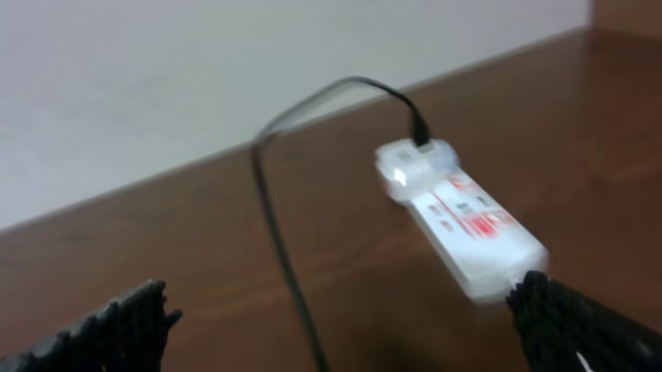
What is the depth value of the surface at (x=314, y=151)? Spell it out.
five hundred two millimetres
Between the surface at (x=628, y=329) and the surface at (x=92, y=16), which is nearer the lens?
the surface at (x=628, y=329)
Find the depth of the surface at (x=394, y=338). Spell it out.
two hundred forty-seven millimetres
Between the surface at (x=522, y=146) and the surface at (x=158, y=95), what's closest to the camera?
the surface at (x=522, y=146)
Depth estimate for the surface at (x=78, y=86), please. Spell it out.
five hundred three millimetres
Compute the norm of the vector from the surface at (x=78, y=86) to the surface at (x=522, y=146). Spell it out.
five hundred ninety-five millimetres
